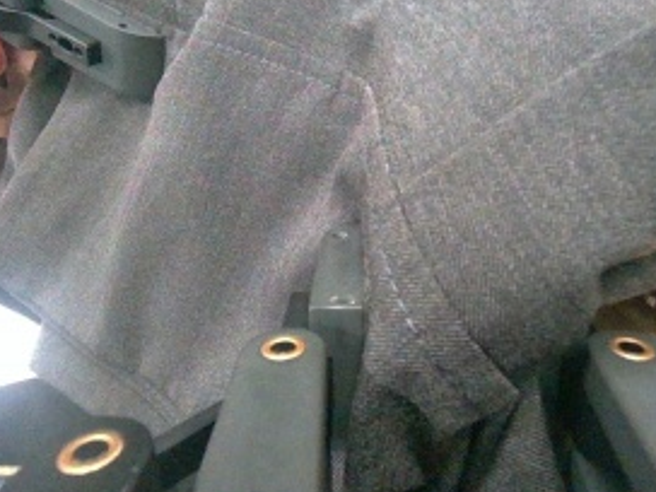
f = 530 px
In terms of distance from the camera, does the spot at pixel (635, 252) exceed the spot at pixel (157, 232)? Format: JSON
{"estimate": false}
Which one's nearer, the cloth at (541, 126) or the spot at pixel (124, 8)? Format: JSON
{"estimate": "cloth at (541, 126)"}
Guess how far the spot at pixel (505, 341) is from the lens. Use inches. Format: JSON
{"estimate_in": 3}
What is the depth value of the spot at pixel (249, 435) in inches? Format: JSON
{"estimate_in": 2}
